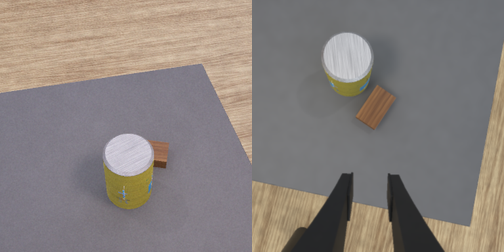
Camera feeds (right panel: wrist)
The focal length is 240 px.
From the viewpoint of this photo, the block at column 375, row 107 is 42.1 cm away.
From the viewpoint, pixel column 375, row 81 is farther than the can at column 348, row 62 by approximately 11.4 cm.
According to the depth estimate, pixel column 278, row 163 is 41.8 cm from the camera.
